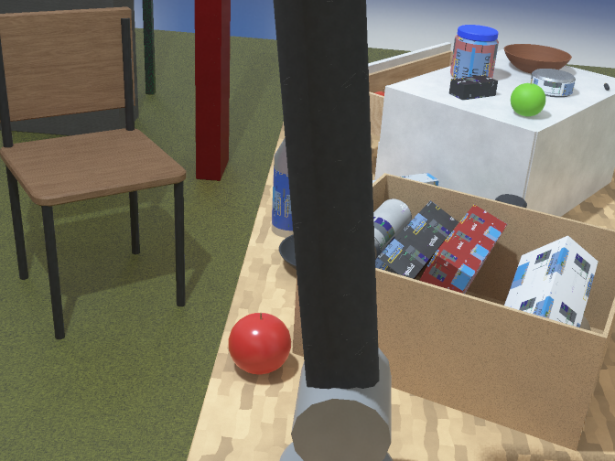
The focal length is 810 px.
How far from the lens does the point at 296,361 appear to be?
3.692ft

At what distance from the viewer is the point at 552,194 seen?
59.65 inches

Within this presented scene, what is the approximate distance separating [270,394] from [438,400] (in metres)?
0.22

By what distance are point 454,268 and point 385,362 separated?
0.24m

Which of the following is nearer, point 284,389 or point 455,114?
point 284,389

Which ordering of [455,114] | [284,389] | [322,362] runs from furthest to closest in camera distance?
[455,114] → [284,389] → [322,362]

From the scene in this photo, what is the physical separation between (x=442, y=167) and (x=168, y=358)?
116.3cm

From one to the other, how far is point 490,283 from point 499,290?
0.061 feet

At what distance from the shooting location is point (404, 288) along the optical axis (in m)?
1.01

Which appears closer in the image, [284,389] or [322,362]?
[322,362]

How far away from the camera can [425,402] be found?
1061 mm

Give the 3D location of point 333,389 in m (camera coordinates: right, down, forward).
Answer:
(0.026, 0.158, 0.802)

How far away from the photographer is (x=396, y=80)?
1785 mm

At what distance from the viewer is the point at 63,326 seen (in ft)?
7.84

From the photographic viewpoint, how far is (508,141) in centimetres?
139.8

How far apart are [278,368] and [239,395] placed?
79 millimetres

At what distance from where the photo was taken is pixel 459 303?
3.228ft

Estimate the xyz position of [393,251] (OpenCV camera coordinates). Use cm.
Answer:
(11.9, 3.0, 110.9)

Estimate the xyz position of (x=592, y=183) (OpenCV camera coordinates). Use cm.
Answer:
(60.1, -9.9, 167.7)

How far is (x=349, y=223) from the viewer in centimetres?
72.4

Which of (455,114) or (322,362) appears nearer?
(322,362)

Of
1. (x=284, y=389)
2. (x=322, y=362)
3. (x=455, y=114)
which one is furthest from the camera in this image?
(x=455, y=114)

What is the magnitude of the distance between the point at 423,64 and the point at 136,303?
1.26 m
